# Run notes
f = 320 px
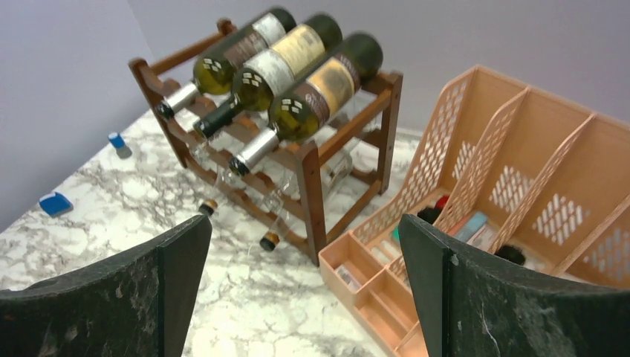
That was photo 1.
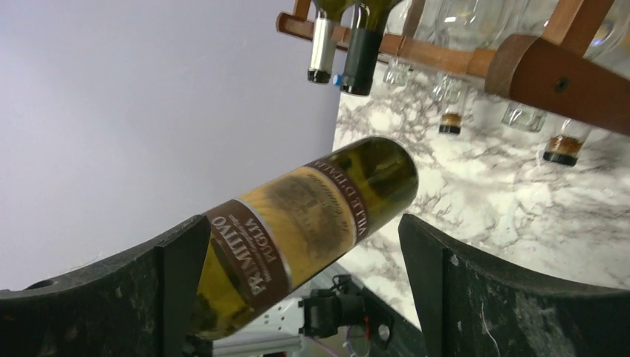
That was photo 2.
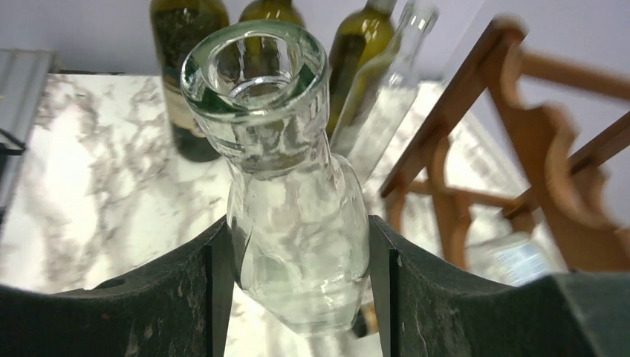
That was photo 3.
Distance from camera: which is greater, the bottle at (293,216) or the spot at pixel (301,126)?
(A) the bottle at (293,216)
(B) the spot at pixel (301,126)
(A) the bottle at (293,216)
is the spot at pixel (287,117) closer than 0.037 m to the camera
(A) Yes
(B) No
(B) No
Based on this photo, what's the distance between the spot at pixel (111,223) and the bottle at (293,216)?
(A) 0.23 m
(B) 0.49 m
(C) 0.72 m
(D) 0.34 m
(D) 0.34 m
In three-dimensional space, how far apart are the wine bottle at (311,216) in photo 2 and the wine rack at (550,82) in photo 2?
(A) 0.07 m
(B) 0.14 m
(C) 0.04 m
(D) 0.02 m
(B) 0.14 m
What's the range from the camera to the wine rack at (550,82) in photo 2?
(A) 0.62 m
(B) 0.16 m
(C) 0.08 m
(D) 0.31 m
(B) 0.16 m
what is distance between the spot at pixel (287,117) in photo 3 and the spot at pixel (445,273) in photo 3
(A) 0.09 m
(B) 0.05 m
(B) 0.05 m
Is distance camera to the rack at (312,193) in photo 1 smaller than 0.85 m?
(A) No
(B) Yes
(B) Yes
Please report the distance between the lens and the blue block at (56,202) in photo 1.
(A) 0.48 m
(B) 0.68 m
(B) 0.68 m
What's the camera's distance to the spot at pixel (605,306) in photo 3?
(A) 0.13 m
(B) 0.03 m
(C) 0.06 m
(B) 0.03 m
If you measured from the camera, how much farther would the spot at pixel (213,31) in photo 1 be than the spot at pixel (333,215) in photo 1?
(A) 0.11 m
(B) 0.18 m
(B) 0.18 m
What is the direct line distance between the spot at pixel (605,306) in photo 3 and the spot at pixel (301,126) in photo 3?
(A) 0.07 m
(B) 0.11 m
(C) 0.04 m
(A) 0.07 m
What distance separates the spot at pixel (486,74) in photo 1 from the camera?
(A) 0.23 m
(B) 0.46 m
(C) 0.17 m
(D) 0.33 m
(B) 0.46 m
